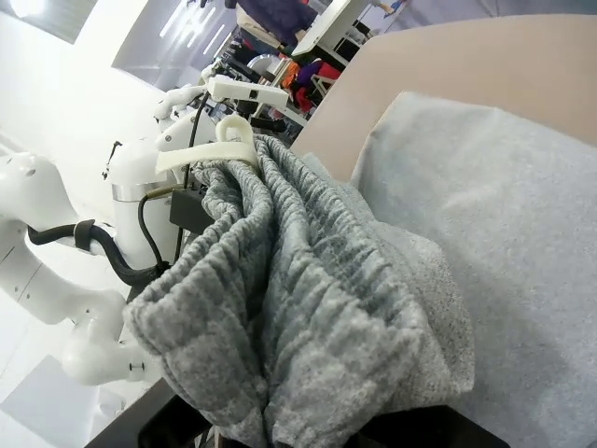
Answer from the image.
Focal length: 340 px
Prompt: How far is pixel (505, 206) from me, looking through this camera? (Unit: mm) Digits only.
Response: 181

Prompt: Which one's nearer, pixel (99, 182) or the spot at pixel (503, 205)?
Response: spot at pixel (503, 205)

Prompt: Depth of the waistband at pixel (281, 299) from the viewer? (Unit: mm) Digits only.
Response: 101

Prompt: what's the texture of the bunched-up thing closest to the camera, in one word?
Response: ribbed

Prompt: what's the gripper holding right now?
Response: it's holding a bunched-up piece of grey fabric.

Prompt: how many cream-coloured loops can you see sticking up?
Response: just one

